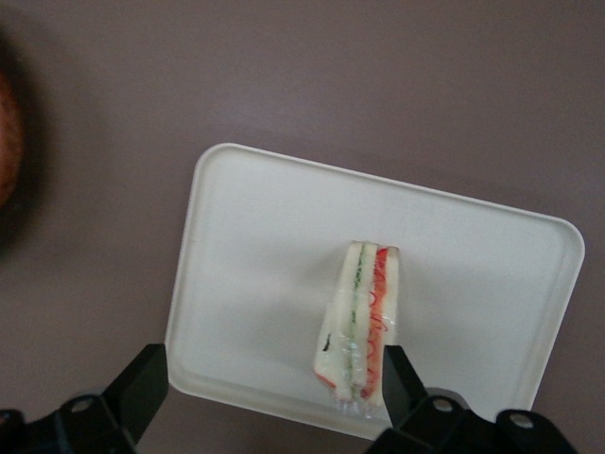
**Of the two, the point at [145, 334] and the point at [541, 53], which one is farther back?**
the point at [145, 334]

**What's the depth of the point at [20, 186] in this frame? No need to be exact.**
roughly 0.37 m

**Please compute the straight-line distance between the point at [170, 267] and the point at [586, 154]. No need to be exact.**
roughly 0.42 m

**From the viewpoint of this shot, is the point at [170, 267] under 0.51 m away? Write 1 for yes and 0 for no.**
1

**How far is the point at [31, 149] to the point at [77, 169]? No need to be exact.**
roughly 0.05 m

